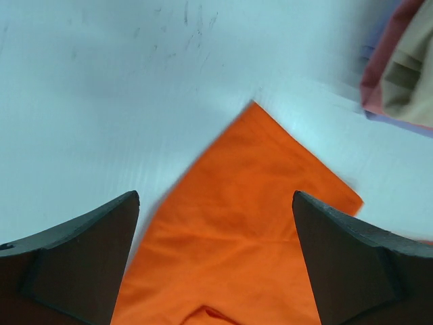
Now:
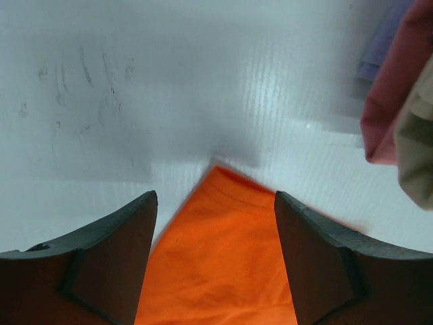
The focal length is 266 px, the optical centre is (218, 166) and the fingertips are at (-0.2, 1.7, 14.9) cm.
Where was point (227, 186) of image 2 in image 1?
[260, 119]
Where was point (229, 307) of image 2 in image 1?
[240, 235]
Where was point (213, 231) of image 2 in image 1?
[241, 159]
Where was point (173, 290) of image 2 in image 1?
[201, 203]
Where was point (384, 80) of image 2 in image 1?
[377, 55]
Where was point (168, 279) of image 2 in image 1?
[199, 193]
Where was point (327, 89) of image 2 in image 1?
[337, 62]
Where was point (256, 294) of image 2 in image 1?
[263, 228]
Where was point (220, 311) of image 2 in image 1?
[233, 237]
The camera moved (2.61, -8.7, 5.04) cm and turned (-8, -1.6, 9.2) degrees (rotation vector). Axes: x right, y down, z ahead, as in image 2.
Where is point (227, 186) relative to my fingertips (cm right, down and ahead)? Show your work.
Match in image 1: (260, 119)
Lens distortion: small
With the camera's turn undone = (260, 119) rotated by (8, 1.6, -9.2) degrees = (258, 72)
Parallax in y = 72 - 186 = -114 px
Pixels from centre = 72 - 166 = -94 px
Depth = (focal length * move down - pixels from centre * move ahead) / parallax = (266 * (-8.7) - (-94) * 5.04) / (-114) = (-2314.2 - (-473.76)) / (-114) = -1840.44 / (-114) = 16.1 cm
Right of the camera = (x - centre x) * depth / focal length = (227 - 218) * 16.1 / 266 = 0.5 cm
Down from the camera = (y - centre y) * depth / focal length = (186 - 166) * 16.1 / 266 = 1.2 cm
From the fingertips = (right, down, depth) - fingertips = (0.5, 1.2, 16.1) - (-0.2, 1.7, 14.9) = (0.7, -0.5, 1.2) cm
Is that point where the fingertips would close? maybe
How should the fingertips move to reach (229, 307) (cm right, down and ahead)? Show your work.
Match in image 1: (240, 235)
Lens distortion: small
With the camera's turn undone = (240, 235) rotated by (8, 1.6, -9.2) degrees = (254, 192)
Parallax in y = 192 - 307 = -115 px
Pixels from centre = 192 - 166 = 26 px
Depth = (focal length * move down - pixels from centre * move ahead) / parallax = (266 * (-8.7) - 26 * 5.04) / (-115) = (-2314.2 - 131.04) / (-115) = -2445.24 / (-115) = 21.3 cm
Right of the camera = (x - centre x) * depth / focal length = (229 - 218) * 21.3 / 266 = 0.9 cm
Down from the camera = (y - centre y) * depth / focal length = (307 - 166) * 21.3 / 266 = 11.3 cm
From the fingertips = (right, down, depth) - fingertips = (0.9, 11.3, 21.3) - (-0.2, 1.7, 14.9) = (1.1, 9.6, 6.4) cm
Is that point where the fingertips would close? no
